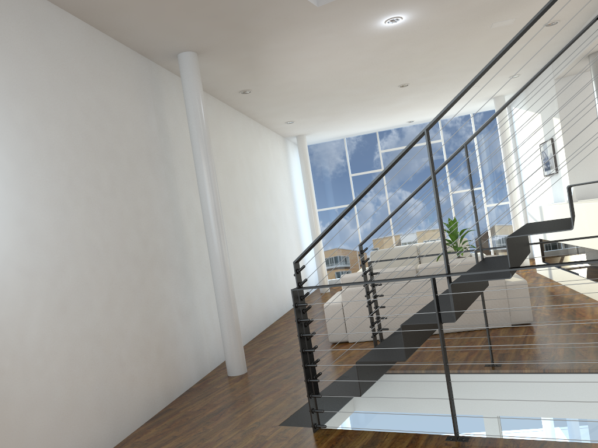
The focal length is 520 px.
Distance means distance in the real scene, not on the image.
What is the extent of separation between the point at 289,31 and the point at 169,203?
1.51 metres

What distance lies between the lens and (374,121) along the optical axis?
7.61m

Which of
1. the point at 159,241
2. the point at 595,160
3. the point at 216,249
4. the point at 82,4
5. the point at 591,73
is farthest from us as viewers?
the point at 595,160

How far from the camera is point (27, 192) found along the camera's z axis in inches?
94.6

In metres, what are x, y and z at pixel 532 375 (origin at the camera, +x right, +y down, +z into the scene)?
(1.32, 0.79, 2.94)

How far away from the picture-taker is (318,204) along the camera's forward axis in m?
8.83

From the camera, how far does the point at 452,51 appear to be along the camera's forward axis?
476cm

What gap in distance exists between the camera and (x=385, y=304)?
4.19 metres

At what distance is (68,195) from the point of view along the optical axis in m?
2.68

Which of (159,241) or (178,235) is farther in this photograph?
(178,235)

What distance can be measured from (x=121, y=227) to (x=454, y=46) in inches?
131

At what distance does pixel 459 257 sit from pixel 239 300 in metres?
2.31

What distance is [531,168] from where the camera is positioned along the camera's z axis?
731 centimetres

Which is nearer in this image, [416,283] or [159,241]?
[159,241]

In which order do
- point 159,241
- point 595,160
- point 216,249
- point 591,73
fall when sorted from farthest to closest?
point 595,160
point 591,73
point 216,249
point 159,241

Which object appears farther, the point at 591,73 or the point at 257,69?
the point at 591,73

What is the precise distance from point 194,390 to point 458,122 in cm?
642

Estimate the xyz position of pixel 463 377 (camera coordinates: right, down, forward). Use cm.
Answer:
(100, 84, 312)

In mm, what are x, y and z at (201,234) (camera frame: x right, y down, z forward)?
(-806, -27, 4264)

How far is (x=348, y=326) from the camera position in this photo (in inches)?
168

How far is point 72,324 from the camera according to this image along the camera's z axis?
2572 mm

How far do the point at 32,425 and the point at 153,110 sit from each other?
232 centimetres

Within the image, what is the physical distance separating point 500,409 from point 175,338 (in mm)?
2128
